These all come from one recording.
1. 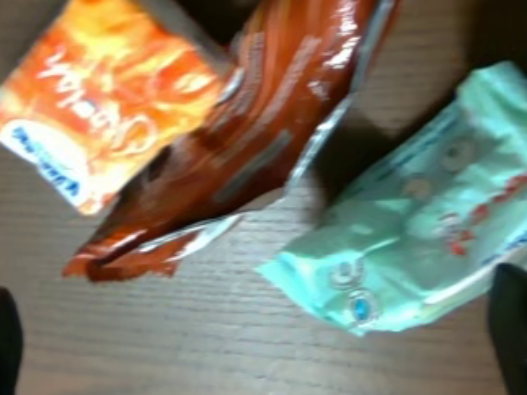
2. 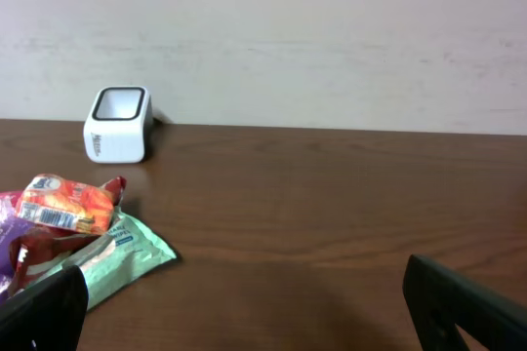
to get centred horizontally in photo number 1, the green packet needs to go left.
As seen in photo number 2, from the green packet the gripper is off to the right.
